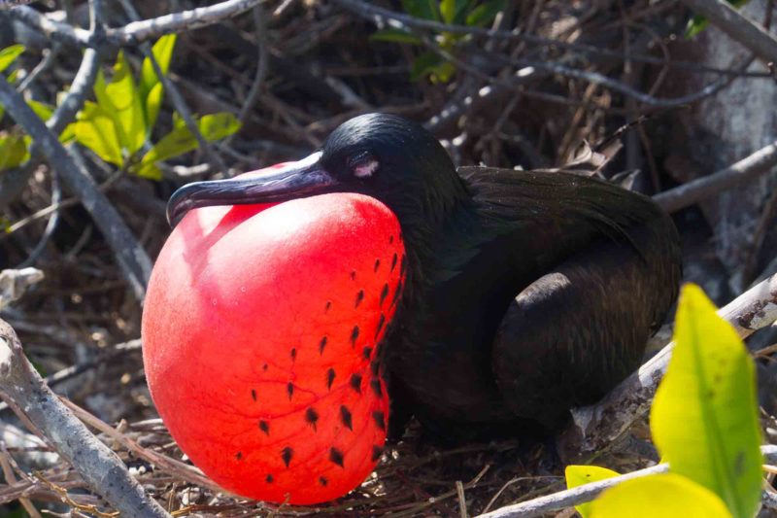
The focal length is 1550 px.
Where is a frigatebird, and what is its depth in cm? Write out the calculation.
Pixel: (490, 273)
Opposite edges: (191, 184), (642, 347)
Apparent size = √((642 − 191)² + (347 − 184)²) = 480 px
Actual size ≈ 32.0 cm
Distance from the camera = focal length × actual size ÷ apparent size = 1550 × 32.0 ÷ 480 = 103.3 cm
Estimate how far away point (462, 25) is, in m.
1.35
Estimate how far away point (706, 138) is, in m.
1.42
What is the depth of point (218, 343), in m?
0.89
